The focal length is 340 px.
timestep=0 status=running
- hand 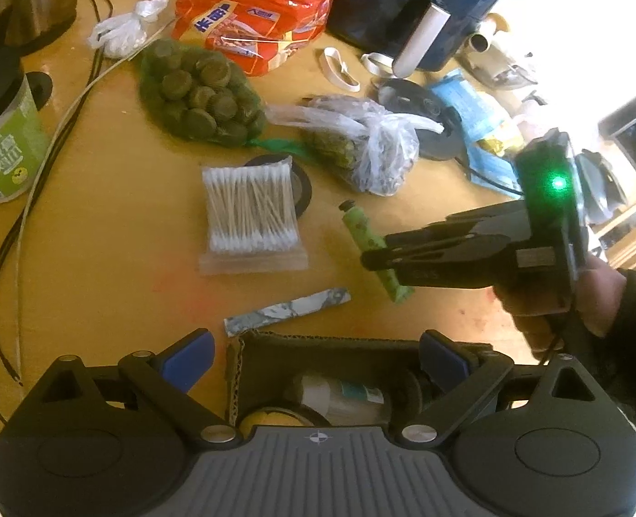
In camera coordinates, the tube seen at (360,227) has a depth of 12.2 in.
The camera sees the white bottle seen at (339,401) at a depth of 9.4 in.
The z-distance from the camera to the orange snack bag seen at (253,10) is 11.2 in.
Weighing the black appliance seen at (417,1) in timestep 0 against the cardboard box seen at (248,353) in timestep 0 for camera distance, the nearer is the cardboard box.
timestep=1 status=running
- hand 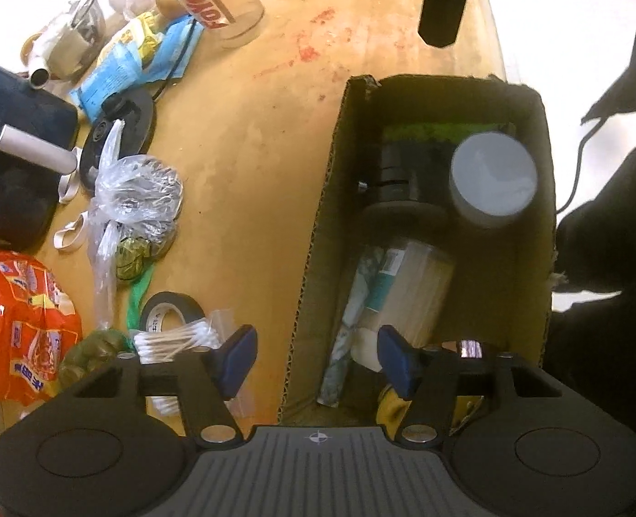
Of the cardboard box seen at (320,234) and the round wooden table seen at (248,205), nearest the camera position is the cardboard box.
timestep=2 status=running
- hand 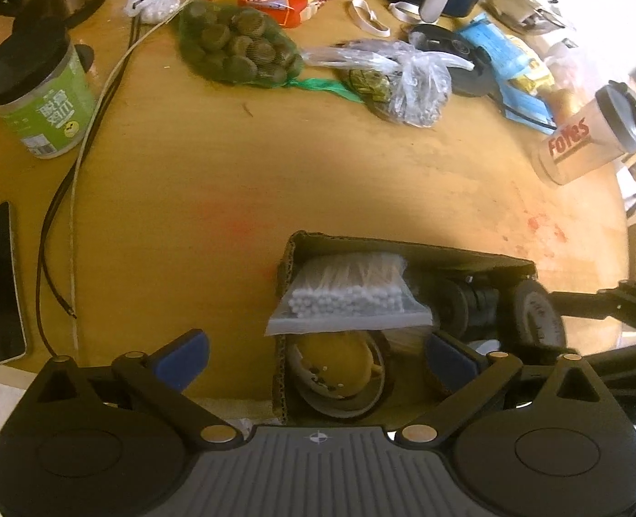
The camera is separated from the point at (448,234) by 13.7 in.
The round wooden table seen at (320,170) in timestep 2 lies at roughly 13.0 in from the camera.
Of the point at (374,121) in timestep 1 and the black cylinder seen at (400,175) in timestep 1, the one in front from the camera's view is the black cylinder seen at (400,175) in timestep 1.
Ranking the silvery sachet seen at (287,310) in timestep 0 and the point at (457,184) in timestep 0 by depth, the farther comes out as the point at (457,184) in timestep 0.
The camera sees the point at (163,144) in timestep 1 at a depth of 13.8 in.
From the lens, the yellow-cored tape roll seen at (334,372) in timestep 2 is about 8.6 in away.
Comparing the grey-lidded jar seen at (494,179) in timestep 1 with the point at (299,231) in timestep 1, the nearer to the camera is the grey-lidded jar seen at (494,179) in timestep 1.
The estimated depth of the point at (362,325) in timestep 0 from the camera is 12.9 in.
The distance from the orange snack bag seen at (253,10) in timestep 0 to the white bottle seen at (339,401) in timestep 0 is 15.0 in.
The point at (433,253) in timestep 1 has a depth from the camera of 7.7 in.
